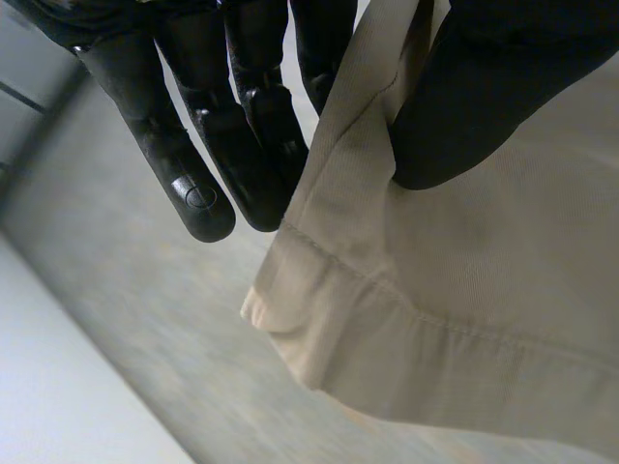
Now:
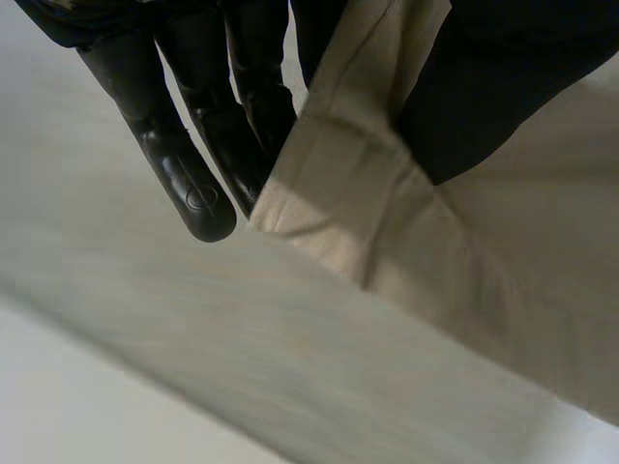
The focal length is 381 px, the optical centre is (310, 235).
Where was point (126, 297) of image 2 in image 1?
[239, 412]
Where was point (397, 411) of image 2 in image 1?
out of view
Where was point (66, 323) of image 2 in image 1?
[176, 430]
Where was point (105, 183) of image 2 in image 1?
[240, 286]
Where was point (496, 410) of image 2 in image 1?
out of view
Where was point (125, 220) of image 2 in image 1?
[252, 327]
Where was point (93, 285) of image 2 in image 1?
[209, 393]
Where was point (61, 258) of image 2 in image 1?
[185, 358]
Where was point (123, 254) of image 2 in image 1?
[244, 363]
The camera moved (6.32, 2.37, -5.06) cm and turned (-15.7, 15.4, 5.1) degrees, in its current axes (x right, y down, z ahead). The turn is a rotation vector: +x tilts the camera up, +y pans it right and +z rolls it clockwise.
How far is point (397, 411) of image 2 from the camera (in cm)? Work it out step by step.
Same point in image 1: out of view, so can't triangulate
Depth ≈ 60.8 cm
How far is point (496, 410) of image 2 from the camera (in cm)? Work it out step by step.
Same point in image 1: out of view, so can't triangulate
Depth ≈ 58.8 cm
